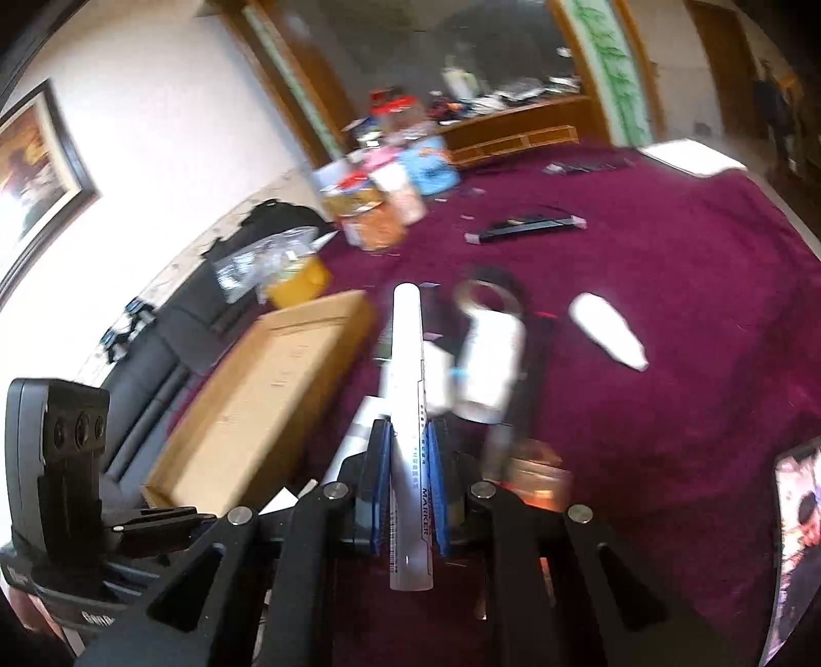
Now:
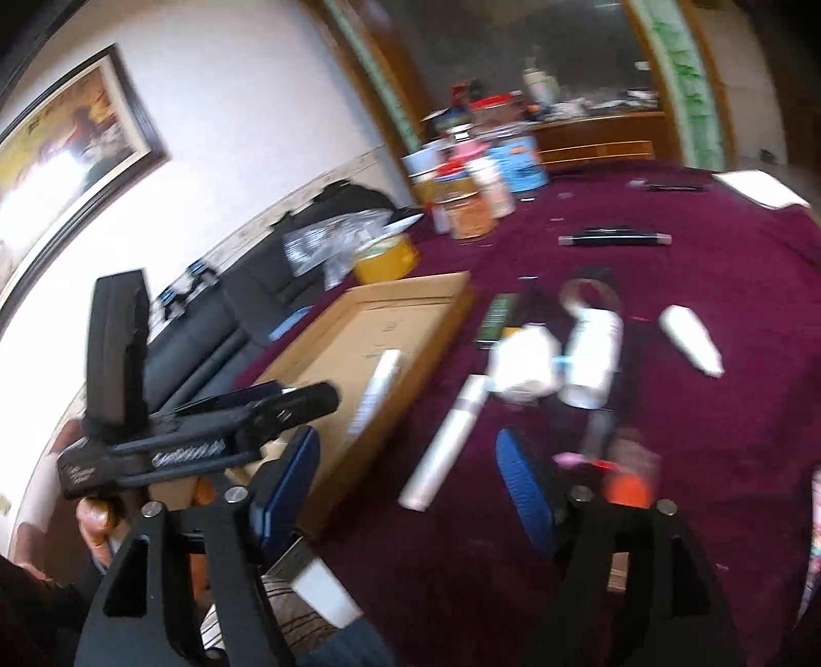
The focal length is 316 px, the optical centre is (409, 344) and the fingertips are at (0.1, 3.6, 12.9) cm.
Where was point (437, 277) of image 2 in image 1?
[336, 297]
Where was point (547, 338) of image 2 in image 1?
[439, 352]
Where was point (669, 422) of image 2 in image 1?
[584, 428]
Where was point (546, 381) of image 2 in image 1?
[437, 401]
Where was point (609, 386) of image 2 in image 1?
[508, 398]
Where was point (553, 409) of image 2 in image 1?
[450, 425]
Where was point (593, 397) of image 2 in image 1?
[490, 412]
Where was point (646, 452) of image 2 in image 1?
[553, 469]
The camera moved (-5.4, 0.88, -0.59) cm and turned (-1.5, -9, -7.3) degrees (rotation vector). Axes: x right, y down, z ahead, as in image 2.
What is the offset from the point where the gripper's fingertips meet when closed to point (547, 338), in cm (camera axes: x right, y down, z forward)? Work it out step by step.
Match in image 1: (439, 352)
Lens distortion: too large to triangulate
Estimated depth ≈ 23.2 cm
Right of the camera ≈ 10.8 cm
Down from the camera ≈ -0.5 cm
From the fingertips = (right, down, depth) - fingertips = (10.8, -0.5, 23.2) - (0.1, 3.6, 12.9) = (10.7, -4.1, 10.3) cm
Between the fingers? no
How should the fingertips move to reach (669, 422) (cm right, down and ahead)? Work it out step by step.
Match in image 1: (584, 428)
Lens distortion: too large to triangulate
Estimated depth ≈ 15.7 cm
Right of the camera ≈ 17.9 cm
Down from the camera ≈ 5.3 cm
From the fingertips = (right, down, depth) - fingertips = (17.9, 5.3, 15.7) - (0.1, 3.6, 12.9) = (17.8, 1.7, 2.8) cm
Between the fingers? no
